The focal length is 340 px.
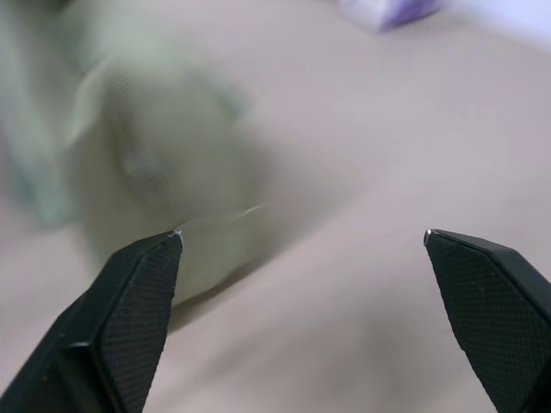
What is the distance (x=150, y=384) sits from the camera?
75 mm

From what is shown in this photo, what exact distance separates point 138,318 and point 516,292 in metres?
0.076

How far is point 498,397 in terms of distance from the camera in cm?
7.1

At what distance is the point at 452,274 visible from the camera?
0.291 ft

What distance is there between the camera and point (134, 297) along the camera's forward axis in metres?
0.068

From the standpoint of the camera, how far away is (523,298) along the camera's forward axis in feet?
0.209

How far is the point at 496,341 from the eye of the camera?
2.81 inches

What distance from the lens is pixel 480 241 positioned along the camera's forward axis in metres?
0.083

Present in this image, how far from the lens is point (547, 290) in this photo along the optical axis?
0.065m

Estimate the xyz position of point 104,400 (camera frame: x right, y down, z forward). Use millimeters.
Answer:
(-30, 36, 61)

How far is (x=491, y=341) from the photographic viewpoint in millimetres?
73

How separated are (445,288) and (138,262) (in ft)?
0.262

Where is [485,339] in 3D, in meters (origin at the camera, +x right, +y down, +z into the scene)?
(0.048, 0.030, 0.075)

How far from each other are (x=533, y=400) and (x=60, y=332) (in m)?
0.087

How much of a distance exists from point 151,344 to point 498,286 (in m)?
0.076

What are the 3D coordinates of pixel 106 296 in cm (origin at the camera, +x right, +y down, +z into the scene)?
(-3.1, 1.7, 6.4)
